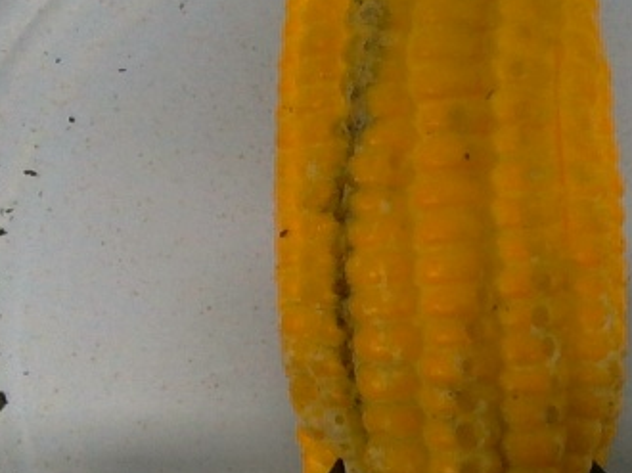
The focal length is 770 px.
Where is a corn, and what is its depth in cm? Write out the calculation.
Position in the image: (454, 286)
Edge pixels: (276, 283), (625, 283)
Span in the image = 625 - 276 = 349 px
Real span ≈ 3.9 cm
Distance = focal length × real span / span in the image = 770 × 3.9 / 349 = 8.6 cm
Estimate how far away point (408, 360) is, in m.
0.080
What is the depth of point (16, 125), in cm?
12.5
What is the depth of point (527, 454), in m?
0.081
